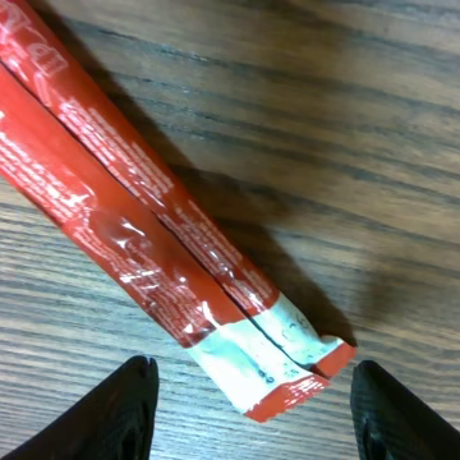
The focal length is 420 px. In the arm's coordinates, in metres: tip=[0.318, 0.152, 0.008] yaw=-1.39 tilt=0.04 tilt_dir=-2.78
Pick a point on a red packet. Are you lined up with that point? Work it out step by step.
Red packet: pixel (107, 203)
Going straight down, the gripper lands at: (256, 365)
Error right in the picture ≈ -0.030 m
Error up in the picture ≈ 0.040 m
Picture right, in the arm's axes = (cos(yaw), sin(yaw)) = (cos(-1.39), sin(-1.39)) = (0.180, -0.984)
Picture up, in the arm's axes = (-sin(yaw), cos(yaw)) = (0.984, 0.180)
Move = error right · picture right + error up · picture up = -0.030 · (0.180, -0.984) + 0.040 · (0.984, 0.180) = (0.034, 0.037) m
New position = tip + move = (0.318, 0.152) + (0.034, 0.037) = (0.352, 0.189) m
Distance to move = √(0.034² + 0.037²) = 0.050 m
Lined up (within 0.02 m)? 0.050 ≥ 0.02, so no
